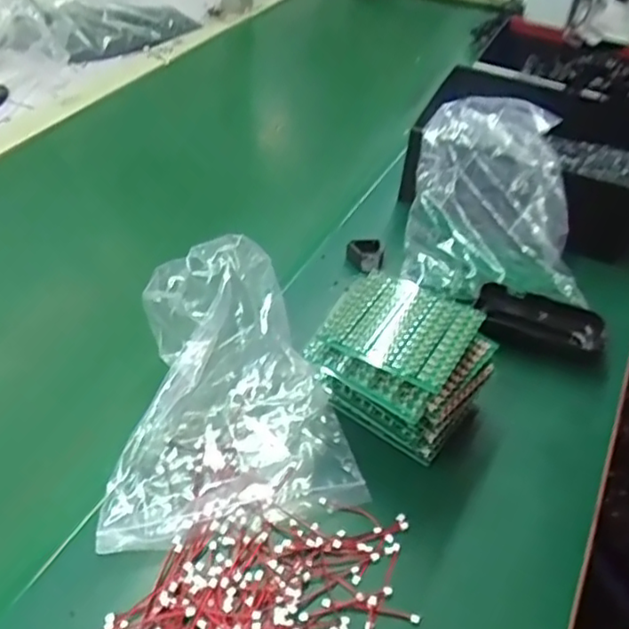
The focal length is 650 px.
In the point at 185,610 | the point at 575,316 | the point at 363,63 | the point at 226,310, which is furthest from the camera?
the point at 363,63

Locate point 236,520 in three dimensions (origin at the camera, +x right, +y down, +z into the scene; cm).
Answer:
(-5.0, 13.3, 42.1)

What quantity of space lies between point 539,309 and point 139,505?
37.2 cm

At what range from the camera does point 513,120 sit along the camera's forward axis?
2.008 feet

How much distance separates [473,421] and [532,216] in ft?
0.71

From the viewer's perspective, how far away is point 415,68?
1061 millimetres

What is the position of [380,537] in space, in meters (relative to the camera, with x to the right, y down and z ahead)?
(0.043, 0.145, 0.420)

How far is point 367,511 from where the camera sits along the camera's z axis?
0.44 meters

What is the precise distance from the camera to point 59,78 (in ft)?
3.04

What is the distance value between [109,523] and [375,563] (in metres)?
0.17

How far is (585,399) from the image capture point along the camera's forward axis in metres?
0.54

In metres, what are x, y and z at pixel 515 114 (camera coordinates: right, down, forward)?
(0.190, -0.189, 0.611)

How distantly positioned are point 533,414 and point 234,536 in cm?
25.7

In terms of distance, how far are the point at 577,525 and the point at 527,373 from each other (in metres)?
0.12

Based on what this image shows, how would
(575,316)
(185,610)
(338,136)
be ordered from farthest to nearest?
1. (338,136)
2. (575,316)
3. (185,610)

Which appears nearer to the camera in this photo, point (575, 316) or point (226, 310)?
point (226, 310)

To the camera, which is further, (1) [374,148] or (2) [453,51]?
(1) [374,148]

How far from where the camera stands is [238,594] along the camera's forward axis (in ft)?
1.26

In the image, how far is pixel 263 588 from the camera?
15.30 inches

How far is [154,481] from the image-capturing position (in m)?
0.44

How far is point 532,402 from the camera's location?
525 mm

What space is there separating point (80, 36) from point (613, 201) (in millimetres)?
785

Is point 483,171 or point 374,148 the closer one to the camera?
point 483,171
